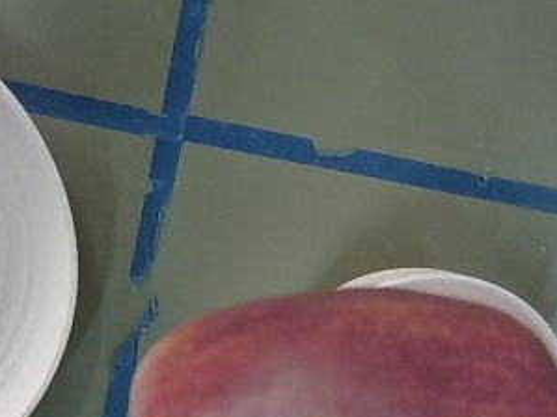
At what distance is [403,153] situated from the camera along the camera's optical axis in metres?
0.343

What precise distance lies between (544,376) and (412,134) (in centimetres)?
21.8

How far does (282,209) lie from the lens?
34.1 centimetres

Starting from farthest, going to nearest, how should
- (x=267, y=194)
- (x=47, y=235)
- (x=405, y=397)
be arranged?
(x=267, y=194) → (x=47, y=235) → (x=405, y=397)

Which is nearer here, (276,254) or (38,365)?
(38,365)

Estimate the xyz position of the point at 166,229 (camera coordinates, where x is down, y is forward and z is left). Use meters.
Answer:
(0.008, 0.335, 0.043)

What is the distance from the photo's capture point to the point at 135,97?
32.2 centimetres

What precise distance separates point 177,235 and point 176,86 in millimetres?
57

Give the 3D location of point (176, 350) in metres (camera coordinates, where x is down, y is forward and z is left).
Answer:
(0.022, 0.136, 0.016)

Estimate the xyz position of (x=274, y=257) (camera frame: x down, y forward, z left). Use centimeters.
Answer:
(2.0, 34.5, 0.2)

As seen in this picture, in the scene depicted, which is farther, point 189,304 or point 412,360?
point 189,304

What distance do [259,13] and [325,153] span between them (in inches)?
2.27

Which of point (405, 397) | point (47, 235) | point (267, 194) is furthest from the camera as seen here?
point (267, 194)

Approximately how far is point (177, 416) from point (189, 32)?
217 mm

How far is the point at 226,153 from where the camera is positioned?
33.2cm

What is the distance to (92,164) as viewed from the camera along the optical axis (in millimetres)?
325

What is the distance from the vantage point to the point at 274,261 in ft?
1.133

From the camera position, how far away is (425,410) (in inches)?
4.64

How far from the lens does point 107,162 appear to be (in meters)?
0.326

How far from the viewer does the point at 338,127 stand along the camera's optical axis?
33.6 centimetres

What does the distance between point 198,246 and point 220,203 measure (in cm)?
1.9

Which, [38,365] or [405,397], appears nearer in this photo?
[405,397]

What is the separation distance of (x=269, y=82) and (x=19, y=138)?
93 mm
